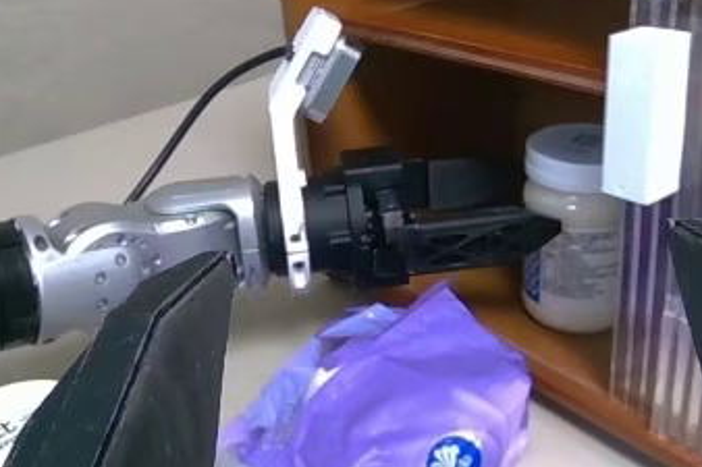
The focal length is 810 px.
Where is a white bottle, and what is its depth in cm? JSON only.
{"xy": [570, 283], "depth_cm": 37.7}
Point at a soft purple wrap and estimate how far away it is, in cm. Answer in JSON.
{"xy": [393, 420], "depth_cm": 29.6}
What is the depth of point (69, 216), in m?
0.352
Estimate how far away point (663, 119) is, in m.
0.274
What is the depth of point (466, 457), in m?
0.304
